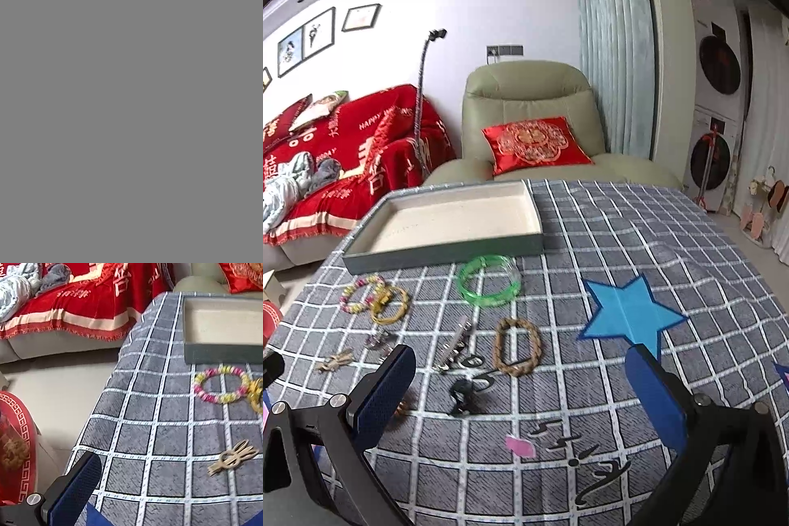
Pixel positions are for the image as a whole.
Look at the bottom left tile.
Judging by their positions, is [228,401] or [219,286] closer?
[228,401]

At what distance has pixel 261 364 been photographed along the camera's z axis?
268mm

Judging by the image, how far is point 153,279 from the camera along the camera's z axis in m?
0.858

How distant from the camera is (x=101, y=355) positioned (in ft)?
4.623

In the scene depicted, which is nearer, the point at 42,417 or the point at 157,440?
the point at 157,440

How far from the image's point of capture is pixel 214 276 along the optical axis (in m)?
1.019

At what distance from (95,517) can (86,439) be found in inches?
3.30

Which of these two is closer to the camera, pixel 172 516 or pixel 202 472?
pixel 172 516

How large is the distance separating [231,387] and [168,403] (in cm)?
8.2

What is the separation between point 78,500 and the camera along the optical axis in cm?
8.7

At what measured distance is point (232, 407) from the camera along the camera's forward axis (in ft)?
0.732

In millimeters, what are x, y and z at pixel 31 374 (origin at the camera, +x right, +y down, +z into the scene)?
(-737, -138, 1430)

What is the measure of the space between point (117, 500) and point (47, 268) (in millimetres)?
1758

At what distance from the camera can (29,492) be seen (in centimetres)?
40.3

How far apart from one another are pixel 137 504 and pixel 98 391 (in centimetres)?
102.5

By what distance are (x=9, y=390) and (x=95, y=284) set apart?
36.26 inches

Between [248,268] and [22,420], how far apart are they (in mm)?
1132

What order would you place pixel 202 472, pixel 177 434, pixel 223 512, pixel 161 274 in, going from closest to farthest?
pixel 223 512, pixel 202 472, pixel 177 434, pixel 161 274

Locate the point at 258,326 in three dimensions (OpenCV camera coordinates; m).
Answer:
(0.240, -0.135, 0.345)

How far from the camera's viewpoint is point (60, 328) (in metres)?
1.071

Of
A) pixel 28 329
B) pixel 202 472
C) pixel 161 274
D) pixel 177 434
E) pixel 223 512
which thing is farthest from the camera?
pixel 28 329

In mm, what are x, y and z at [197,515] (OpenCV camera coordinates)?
(49, 101, 150)

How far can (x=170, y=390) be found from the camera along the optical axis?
266 millimetres
